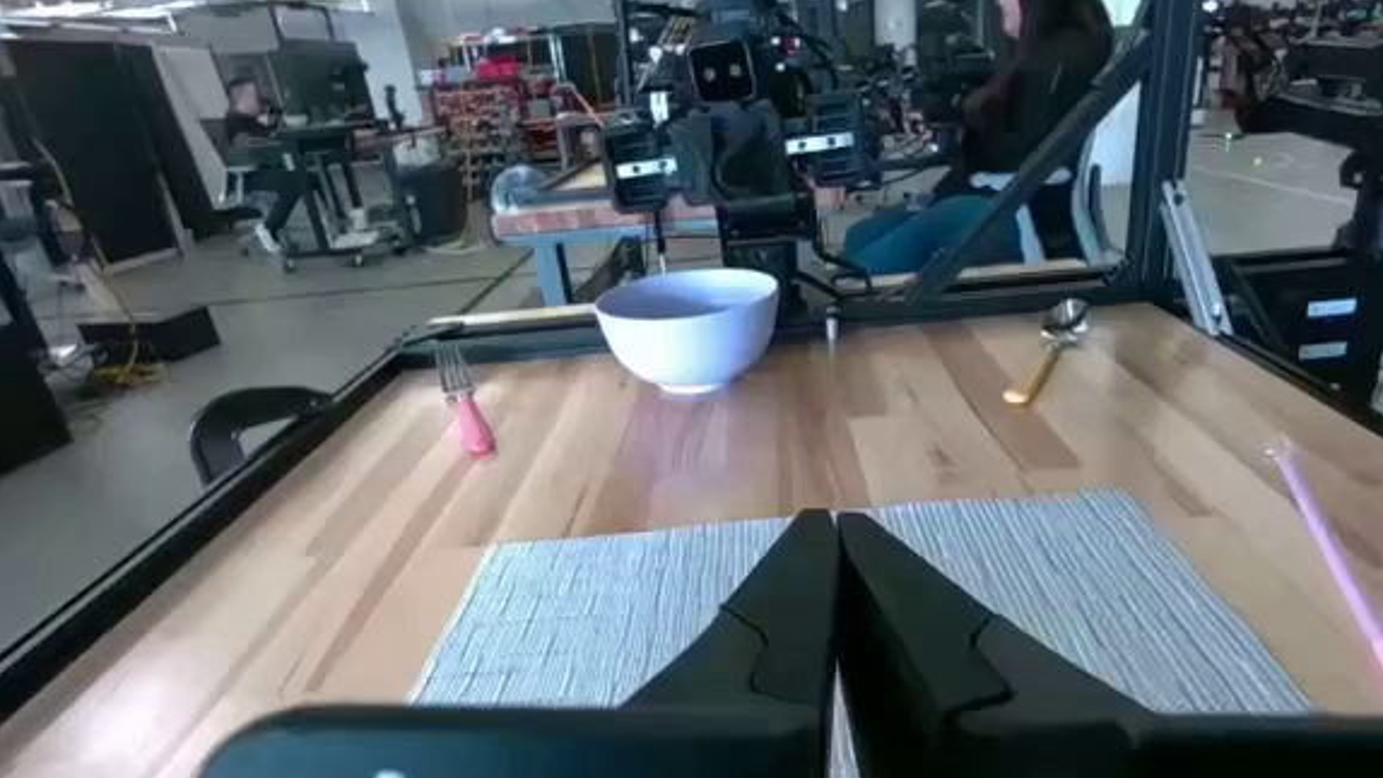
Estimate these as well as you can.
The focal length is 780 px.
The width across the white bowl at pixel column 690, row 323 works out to 125 mm.
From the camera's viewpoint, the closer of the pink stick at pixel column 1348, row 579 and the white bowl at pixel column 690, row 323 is the pink stick.
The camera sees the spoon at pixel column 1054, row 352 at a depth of 572 mm.
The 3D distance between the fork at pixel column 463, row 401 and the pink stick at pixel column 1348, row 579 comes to 518 mm.
